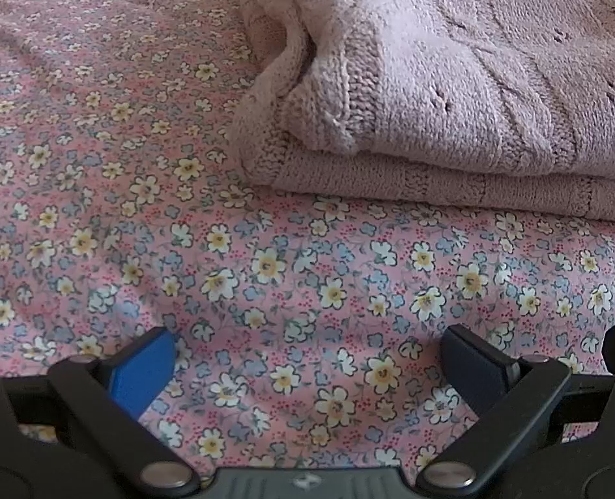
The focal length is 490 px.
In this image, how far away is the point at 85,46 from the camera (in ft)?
0.78

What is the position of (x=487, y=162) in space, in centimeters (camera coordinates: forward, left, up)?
(14.7, -5.8, 2.7)

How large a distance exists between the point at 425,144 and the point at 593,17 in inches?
5.02

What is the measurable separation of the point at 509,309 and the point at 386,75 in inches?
3.52

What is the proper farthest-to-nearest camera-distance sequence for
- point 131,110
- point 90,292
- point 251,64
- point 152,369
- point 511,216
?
point 251,64 > point 131,110 > point 511,216 > point 90,292 > point 152,369

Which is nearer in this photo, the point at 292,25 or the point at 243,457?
the point at 243,457

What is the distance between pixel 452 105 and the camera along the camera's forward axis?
5.53 inches

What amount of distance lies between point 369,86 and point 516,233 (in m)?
0.09

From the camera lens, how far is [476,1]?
188mm

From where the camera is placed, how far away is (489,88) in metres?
0.15

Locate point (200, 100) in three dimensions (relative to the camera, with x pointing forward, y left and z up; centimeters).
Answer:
(20.6, 4.8, 6.6)

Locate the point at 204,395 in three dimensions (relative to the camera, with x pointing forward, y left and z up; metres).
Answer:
(0.139, 0.031, -0.044)

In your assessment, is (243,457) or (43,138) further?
(43,138)

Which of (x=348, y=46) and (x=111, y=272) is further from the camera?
(x=111, y=272)

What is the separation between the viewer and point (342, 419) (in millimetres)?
138

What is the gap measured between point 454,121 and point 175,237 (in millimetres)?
100

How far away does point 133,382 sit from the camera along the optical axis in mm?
108

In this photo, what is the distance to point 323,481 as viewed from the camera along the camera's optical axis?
2.37 inches

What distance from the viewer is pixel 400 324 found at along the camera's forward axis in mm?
154

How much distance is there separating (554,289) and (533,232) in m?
0.03

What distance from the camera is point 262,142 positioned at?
5.78 inches

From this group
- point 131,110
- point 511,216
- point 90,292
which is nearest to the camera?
point 90,292

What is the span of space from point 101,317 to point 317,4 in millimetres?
128
